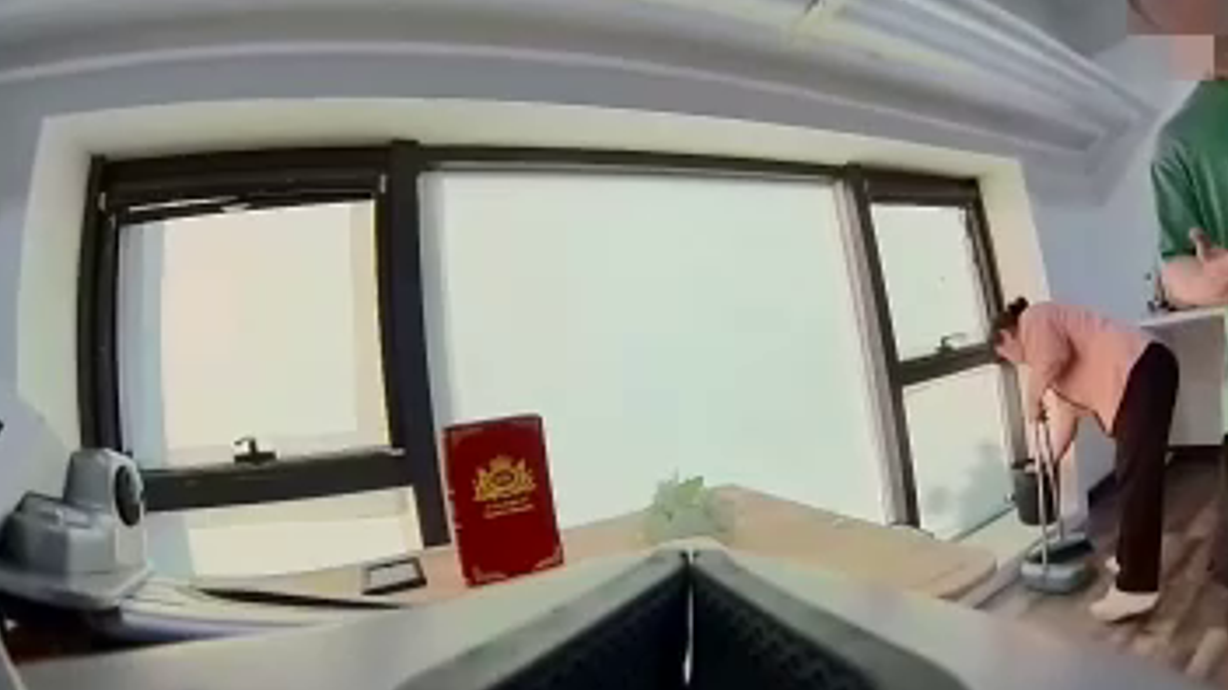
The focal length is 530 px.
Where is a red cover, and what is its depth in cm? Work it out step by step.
Position in the image: (498, 499)
Edge pixels: (451, 507), (552, 491)
Apparent size = √((552 - 451)² + (507 - 491)²) = 102 px
True size ≈ 17.3 cm
Distance from the camera = focal length × true size / apparent size = 530 × 17.3 / 102 = 89.9 cm
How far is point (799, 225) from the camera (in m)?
2.08
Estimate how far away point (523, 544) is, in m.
0.84
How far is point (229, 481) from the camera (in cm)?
105.6
